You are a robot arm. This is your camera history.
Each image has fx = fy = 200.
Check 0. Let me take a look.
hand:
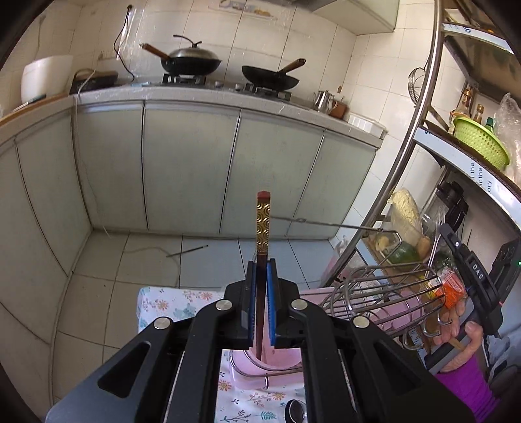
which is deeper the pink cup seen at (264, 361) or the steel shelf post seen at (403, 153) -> the steel shelf post
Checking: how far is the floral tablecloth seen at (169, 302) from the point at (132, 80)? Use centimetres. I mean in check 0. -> 134cm
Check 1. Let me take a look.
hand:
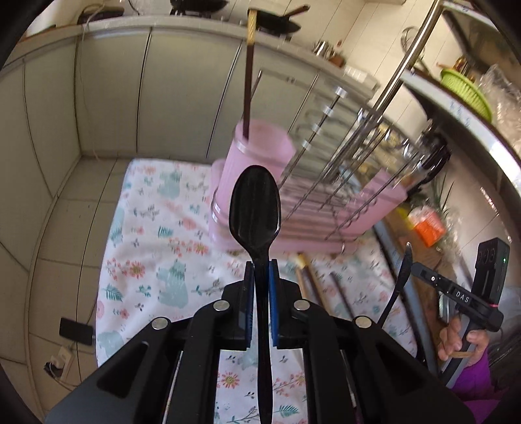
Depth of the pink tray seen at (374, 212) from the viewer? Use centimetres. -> 28cm
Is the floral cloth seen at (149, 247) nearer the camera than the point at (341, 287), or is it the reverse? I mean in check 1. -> the floral cloth seen at (149, 247)
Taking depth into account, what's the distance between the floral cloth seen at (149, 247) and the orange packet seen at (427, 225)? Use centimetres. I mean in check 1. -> 74cm
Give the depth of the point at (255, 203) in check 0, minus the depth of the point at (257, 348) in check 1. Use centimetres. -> 81cm
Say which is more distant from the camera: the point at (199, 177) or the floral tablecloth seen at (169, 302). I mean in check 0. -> the point at (199, 177)
